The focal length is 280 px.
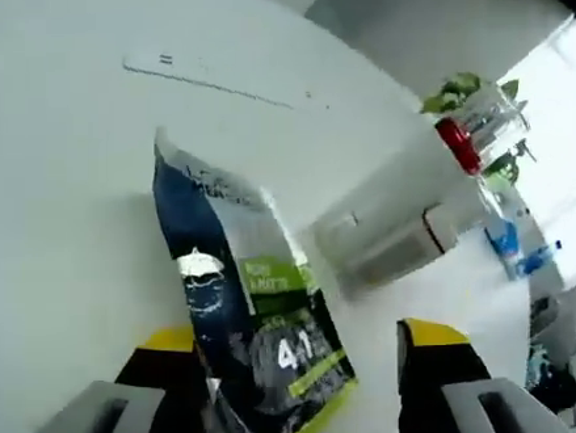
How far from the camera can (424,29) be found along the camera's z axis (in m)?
1.927

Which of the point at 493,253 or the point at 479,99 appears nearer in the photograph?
the point at 479,99

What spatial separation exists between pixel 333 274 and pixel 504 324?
1.553 ft

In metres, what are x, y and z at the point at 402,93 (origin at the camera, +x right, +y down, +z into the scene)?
(0.470, -0.504, 1.002)

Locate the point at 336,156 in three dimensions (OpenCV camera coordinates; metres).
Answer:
(0.055, -0.068, 0.308)

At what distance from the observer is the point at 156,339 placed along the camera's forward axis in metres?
0.087

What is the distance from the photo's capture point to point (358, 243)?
175 mm

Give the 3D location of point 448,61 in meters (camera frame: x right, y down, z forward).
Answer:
(1.387, -1.339, 1.850)

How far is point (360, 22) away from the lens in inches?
93.42

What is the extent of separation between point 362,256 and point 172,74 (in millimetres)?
220

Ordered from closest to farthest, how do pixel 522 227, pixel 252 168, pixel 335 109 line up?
1. pixel 252 168
2. pixel 335 109
3. pixel 522 227

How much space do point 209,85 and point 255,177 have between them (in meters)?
0.112

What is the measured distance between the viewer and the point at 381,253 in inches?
6.49

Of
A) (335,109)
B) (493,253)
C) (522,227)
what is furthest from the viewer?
(522,227)

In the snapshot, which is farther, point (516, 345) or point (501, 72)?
point (501, 72)

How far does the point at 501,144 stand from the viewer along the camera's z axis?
0.123m

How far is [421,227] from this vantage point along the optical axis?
0.145 metres

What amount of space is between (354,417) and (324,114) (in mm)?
344

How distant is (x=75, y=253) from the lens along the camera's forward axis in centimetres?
10.5

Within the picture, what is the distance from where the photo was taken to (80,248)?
108mm

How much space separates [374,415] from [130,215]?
19.9cm

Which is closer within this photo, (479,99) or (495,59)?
(479,99)

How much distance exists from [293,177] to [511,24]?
2.704m
